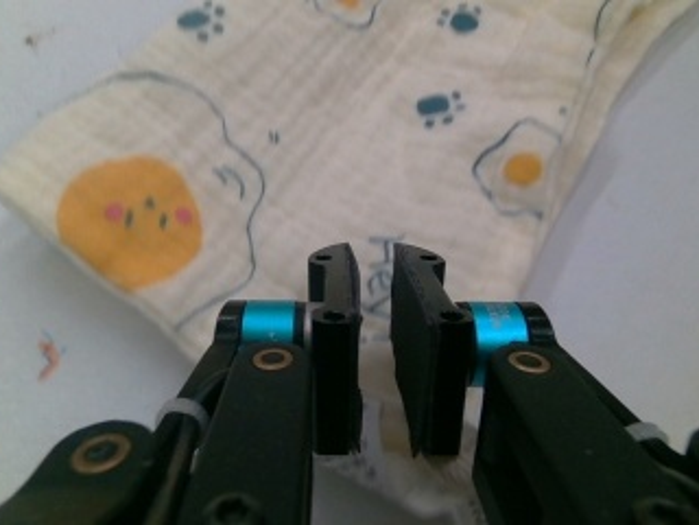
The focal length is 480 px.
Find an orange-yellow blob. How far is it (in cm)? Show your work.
Pixel: (127, 217)
Edge pixels: (65, 244), (194, 201)
Size in the image = √((194 - 65)² + (244 - 201)²) = 136 px
Physical size ≈ 3.5 cm
Distance from the camera = focal length × physical size / size in the image = 480 × 3.5 / 136 = 12.4 cm
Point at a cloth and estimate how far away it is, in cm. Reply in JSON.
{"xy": [306, 125], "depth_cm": 15.0}
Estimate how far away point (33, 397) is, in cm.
12.2
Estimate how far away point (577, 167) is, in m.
0.148
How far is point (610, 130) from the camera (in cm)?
15.7
